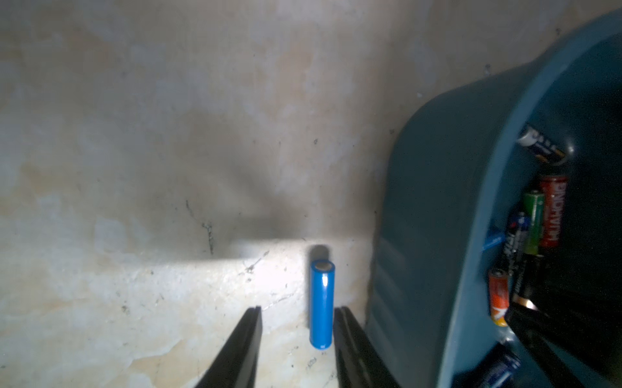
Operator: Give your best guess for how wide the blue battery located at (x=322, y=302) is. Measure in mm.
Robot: ~14 mm
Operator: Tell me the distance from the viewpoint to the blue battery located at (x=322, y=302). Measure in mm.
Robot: ~121 mm
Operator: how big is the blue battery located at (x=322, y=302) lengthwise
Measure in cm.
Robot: ~5 cm
